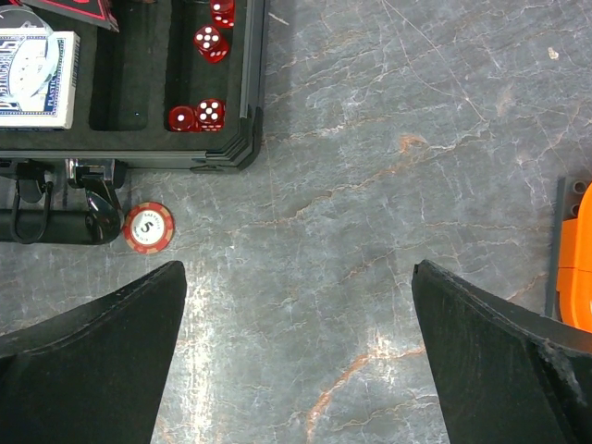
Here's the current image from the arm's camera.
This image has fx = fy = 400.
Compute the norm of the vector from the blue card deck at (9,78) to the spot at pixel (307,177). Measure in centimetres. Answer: 21.0
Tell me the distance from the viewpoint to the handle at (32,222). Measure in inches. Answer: 11.6
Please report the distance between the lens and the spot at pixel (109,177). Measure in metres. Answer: 0.265
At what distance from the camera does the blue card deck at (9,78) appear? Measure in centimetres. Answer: 26.5
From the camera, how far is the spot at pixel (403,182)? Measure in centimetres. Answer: 29.2
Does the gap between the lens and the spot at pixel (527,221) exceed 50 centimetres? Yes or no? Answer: no
